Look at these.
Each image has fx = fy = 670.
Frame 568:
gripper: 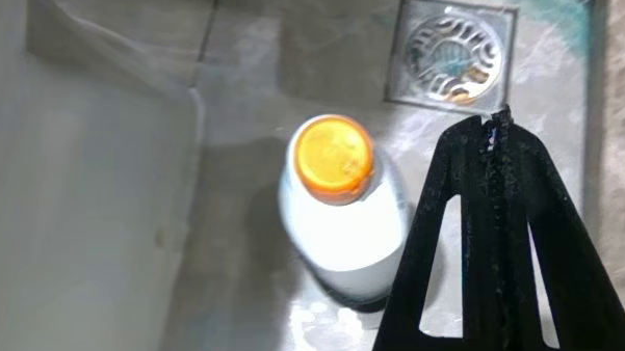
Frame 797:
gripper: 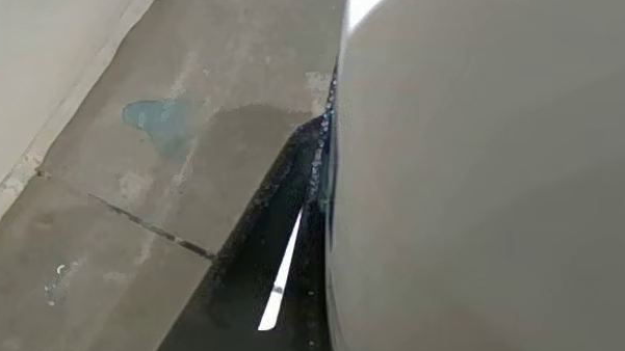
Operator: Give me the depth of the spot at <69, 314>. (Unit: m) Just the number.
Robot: 0.251
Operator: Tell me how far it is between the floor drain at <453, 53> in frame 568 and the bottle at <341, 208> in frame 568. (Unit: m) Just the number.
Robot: 0.331
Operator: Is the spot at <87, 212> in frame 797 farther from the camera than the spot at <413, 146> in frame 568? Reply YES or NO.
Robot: NO
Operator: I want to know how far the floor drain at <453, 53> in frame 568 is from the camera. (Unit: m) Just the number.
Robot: 0.566
